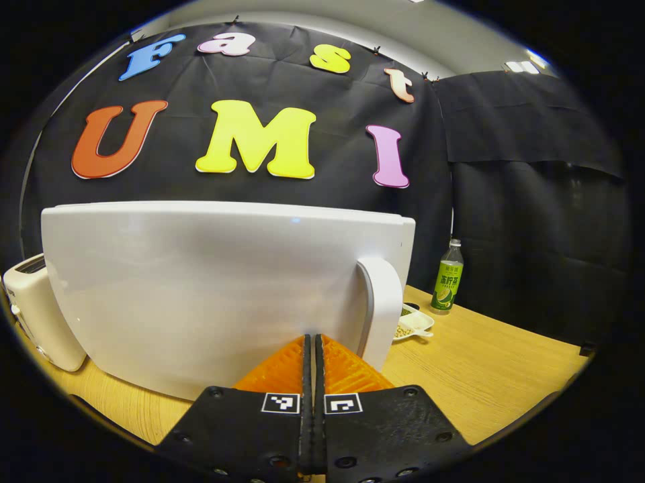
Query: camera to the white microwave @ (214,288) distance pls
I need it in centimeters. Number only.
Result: 11.9
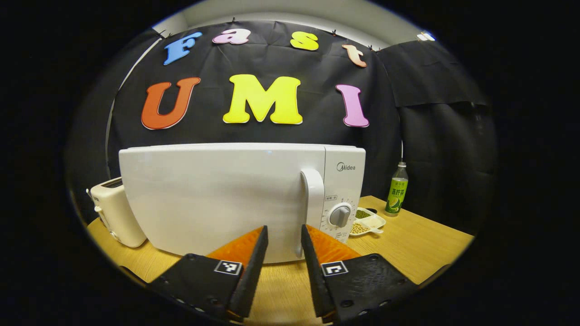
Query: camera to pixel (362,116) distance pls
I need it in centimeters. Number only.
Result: 66.7
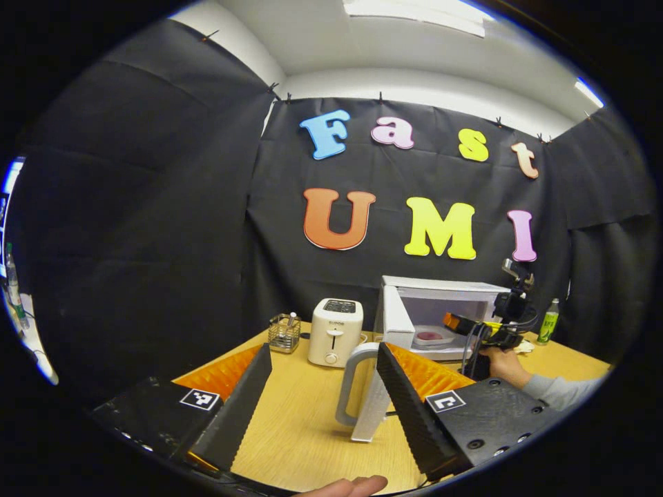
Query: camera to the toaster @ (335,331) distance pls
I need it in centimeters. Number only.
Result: 44.3
